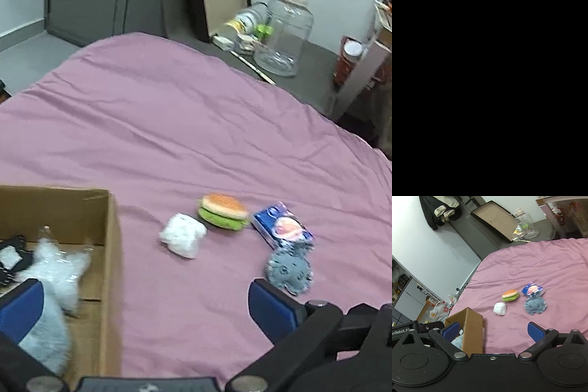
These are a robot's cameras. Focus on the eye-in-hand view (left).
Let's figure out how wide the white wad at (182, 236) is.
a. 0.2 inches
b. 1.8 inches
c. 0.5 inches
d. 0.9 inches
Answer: b. 1.8 inches
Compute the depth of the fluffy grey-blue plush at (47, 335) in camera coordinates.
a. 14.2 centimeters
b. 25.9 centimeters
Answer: b. 25.9 centimeters
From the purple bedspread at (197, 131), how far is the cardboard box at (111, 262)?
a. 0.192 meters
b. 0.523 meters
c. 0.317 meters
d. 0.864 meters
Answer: c. 0.317 meters
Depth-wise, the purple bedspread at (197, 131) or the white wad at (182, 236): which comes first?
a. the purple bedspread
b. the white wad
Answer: b. the white wad
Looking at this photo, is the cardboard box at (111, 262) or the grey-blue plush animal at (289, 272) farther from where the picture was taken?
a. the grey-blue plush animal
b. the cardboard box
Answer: a. the grey-blue plush animal
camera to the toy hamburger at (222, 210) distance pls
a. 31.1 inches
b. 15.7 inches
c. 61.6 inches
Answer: b. 15.7 inches
